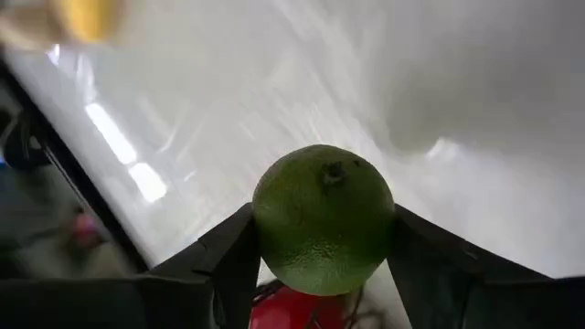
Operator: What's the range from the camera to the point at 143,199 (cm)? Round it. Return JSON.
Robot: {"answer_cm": 34}
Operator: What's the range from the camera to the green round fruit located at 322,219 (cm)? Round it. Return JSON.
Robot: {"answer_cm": 8}
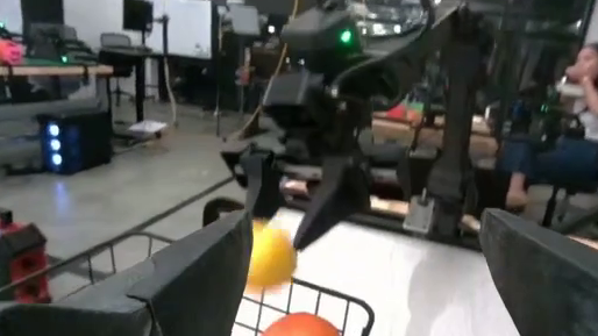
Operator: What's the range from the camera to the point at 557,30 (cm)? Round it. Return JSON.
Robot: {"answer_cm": 407}
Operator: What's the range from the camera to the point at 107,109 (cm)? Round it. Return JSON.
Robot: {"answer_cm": 347}
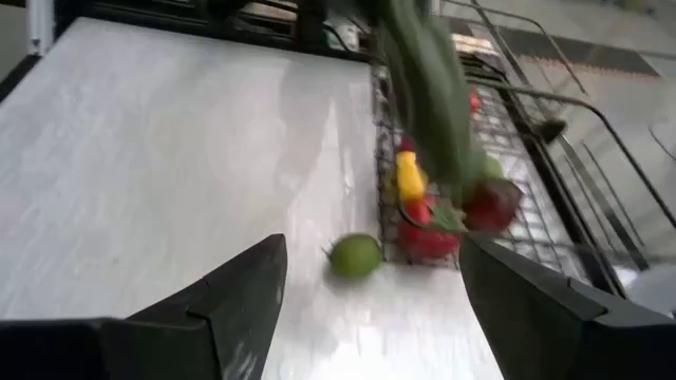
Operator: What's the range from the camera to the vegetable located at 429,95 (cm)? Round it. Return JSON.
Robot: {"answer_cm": 17}
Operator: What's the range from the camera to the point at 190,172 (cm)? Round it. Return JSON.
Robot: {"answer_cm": 40}
